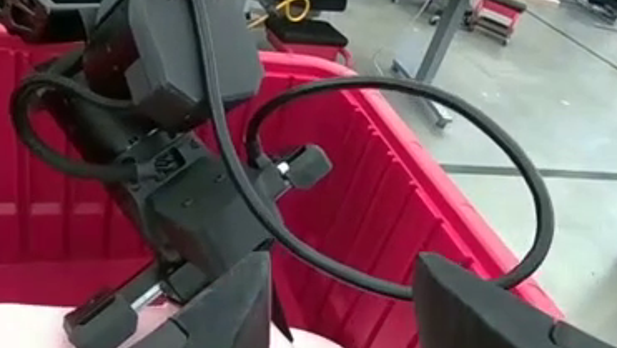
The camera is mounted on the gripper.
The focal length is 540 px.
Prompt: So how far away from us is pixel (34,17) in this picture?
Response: 253 mm

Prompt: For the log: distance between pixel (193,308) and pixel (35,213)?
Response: 388 mm

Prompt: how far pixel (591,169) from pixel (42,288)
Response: 3141 mm

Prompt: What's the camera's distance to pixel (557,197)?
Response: 2657 mm

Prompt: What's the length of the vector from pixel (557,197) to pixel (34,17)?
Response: 2758 mm

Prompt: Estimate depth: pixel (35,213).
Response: 411 mm

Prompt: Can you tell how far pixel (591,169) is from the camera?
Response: 3016 mm

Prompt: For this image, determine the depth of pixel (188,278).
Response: 296 mm

